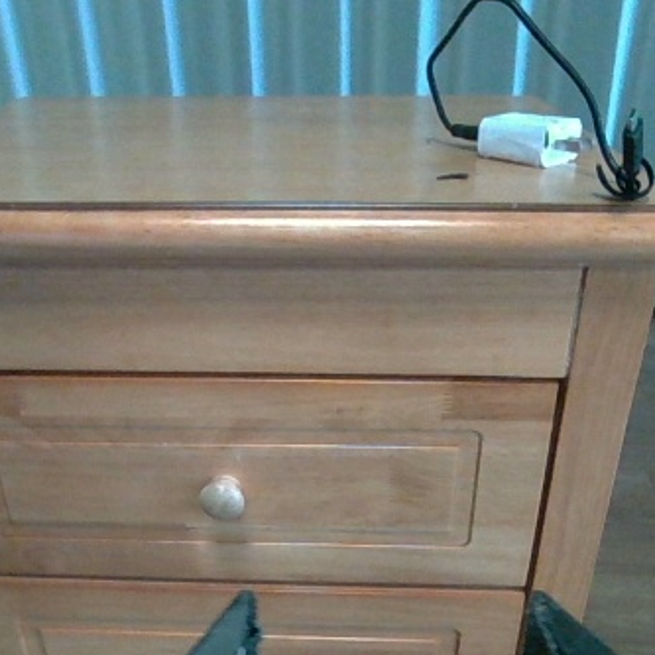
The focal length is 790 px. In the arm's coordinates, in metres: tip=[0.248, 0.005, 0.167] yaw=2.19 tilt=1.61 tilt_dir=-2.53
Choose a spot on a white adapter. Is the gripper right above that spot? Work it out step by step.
White adapter: at (528, 140)
Where the gripper would land: below the picture
Error right in the picture: about 0.113 m
Error up in the picture: about 0.382 m
Picture right, in the arm's axes = (cos(yaw), sin(yaw)) = (cos(2.19), sin(2.19)) = (-0.580, 0.814)
Picture up, in the arm's axes = (-sin(yaw), cos(yaw)) = (-0.814, -0.580)
Move = error right * picture right + error up * picture up = 0.113 * (-0.580, 0.814) + 0.382 * (-0.814, -0.580) = (-0.376, -0.130) m
Target = tip + move = (0.248, 0.005) + (-0.376, -0.130) = (-0.128, -0.125) m
Distance to move = sqrt((-0.376)^2 + (-0.130)^2) = 0.398 m
Lined up (within 0.02 m)? 0.398 >= 0.02, so no
